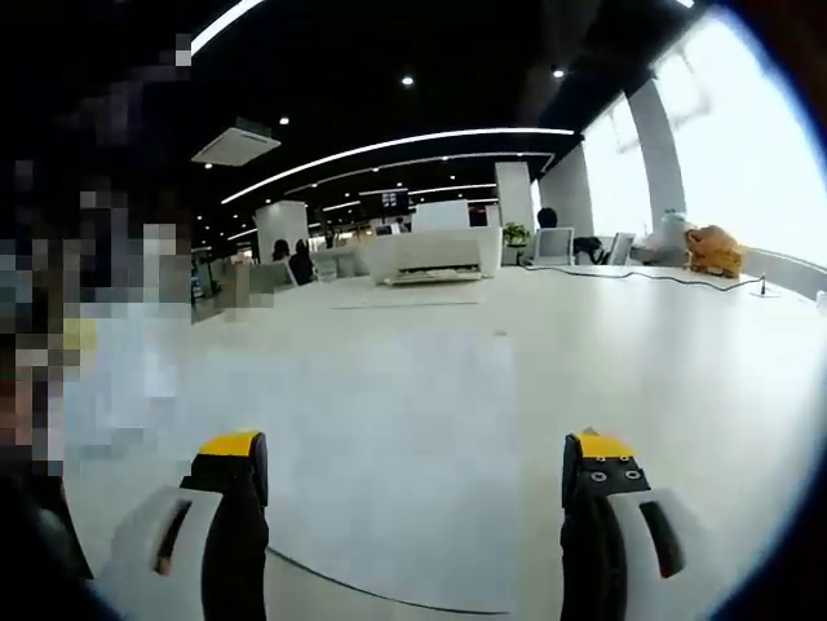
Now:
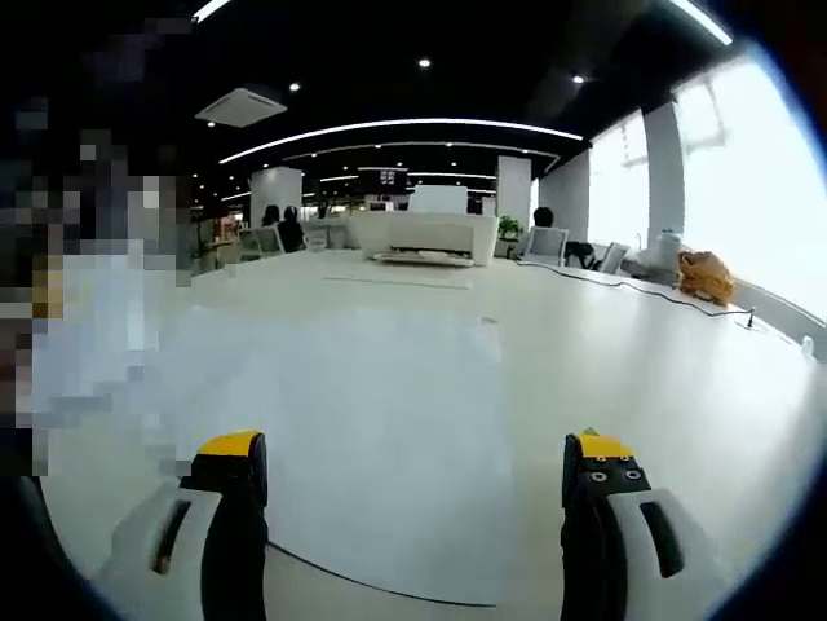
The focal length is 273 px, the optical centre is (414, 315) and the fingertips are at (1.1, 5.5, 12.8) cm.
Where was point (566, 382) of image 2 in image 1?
[577, 382]
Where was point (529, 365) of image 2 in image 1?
[539, 370]
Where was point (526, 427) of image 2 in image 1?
[534, 433]
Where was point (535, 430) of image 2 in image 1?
[543, 434]
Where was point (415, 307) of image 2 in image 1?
[427, 327]
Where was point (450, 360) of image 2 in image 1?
[462, 375]
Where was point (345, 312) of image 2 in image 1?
[356, 338]
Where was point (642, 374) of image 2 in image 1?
[655, 362]
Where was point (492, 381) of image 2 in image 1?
[501, 391]
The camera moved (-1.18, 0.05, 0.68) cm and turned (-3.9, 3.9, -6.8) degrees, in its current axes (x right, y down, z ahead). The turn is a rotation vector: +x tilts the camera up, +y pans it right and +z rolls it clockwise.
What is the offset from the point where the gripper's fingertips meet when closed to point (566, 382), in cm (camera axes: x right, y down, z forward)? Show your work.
Match in image 1: (577, 382)
Lens distortion: large, but it mostly cancels out here
Without the rotation = (577, 382) rotated by (3.9, -3.9, 6.8) degrees = (543, 377)
Shift in x = 543 - 566 = -23 px
Pixels from centre = 543 - 414 = 129 px
Depth = (focal length * move right - pixels from centre * move ahead) / shift = (273 * (-1.18) - 129 * 0.68) / (-23) = (-322.14 - 87.72) / (-23) = -409.86 / (-23) = 17.8 cm
Right of the camera: about 11.5 cm
Down from the camera: about 5.1 cm
From the fingertips = (right, down, depth) - fingertips = (11.5, 5.1, 17.8) - (1.1, 5.5, 12.8) = (10.4, -0.4, 5.0) cm
Would closing now pinch that exact spot? no
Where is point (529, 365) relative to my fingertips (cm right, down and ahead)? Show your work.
Match in image 1: (539, 370)
Lens distortion: too large to triangulate
Depth: about 21.5 cm
Right of the camera: about 9.8 cm
Down from the camera: about 4.3 cm
From the fingertips = (right, down, depth) - fingertips = (9.8, 4.3, 21.5) - (1.1, 5.5, 12.8) = (8.7, -1.2, 8.7) cm
Would closing now pinch that exact spot? no
